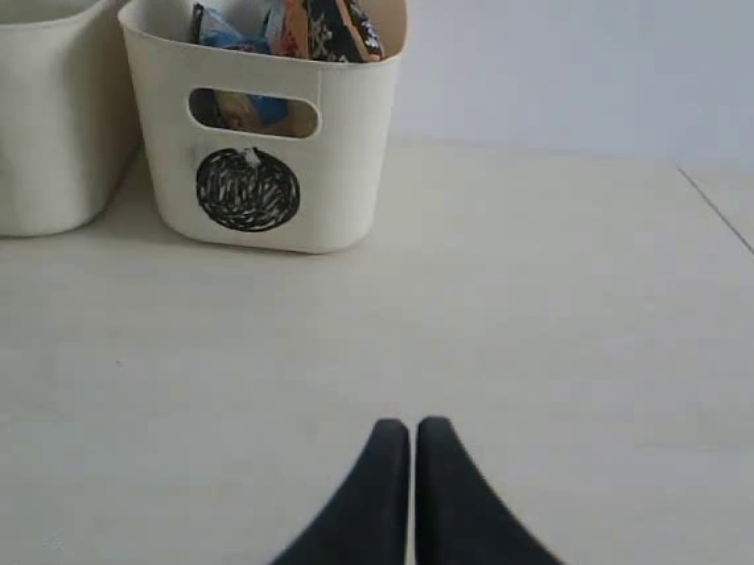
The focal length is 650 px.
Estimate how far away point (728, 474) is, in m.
0.352
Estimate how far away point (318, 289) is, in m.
0.445
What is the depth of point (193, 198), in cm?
44.1
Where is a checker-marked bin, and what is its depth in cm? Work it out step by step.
Pixel: (230, 188)
Endpoints: (143, 126), (387, 126)
Apparent span = 387 - 143 = 244 px
True span ≈ 15.6 cm
Depth = focal length * true span / apparent span = 650 * 15.6 / 244 = 41.6 cm
